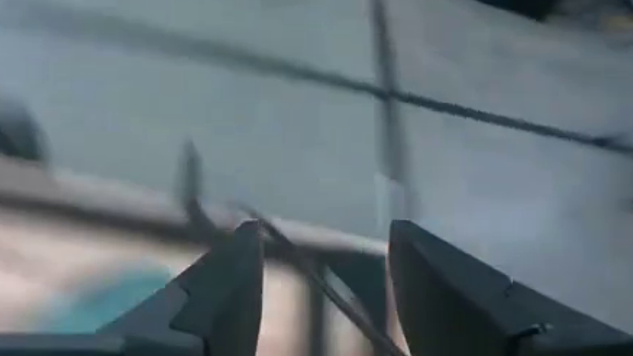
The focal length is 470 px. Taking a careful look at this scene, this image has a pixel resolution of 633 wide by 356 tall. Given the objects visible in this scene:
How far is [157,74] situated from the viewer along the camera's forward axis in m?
1.72

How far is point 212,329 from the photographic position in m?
0.06

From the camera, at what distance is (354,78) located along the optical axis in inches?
79.92

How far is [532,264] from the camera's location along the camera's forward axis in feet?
5.43

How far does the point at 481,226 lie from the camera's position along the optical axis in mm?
1694

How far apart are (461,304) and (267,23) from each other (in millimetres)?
2181

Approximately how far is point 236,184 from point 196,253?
43.83 inches

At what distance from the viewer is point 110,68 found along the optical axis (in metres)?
1.67

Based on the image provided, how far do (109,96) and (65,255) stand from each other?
1.37 meters

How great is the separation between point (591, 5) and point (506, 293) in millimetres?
3576

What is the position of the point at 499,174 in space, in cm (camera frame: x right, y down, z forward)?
(71.3, -1.7, 189.9)

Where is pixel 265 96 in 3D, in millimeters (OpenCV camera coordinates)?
(-200, -320, 1810)

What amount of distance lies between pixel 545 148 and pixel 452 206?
65.8 centimetres

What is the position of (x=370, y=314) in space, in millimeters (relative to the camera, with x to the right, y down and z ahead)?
(44, 115, 407)

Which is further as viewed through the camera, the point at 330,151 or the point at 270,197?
the point at 330,151

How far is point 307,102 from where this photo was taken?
1.85 m

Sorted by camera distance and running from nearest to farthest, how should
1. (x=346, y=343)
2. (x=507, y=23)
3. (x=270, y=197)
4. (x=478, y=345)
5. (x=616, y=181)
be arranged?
(x=478, y=345), (x=346, y=343), (x=270, y=197), (x=616, y=181), (x=507, y=23)

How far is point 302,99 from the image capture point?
6.090 feet

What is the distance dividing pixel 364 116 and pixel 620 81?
5.503 feet

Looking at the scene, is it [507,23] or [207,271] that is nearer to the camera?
[207,271]

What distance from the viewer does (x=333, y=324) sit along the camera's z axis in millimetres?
395

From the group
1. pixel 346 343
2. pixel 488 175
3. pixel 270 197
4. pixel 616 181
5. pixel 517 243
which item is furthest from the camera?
pixel 616 181
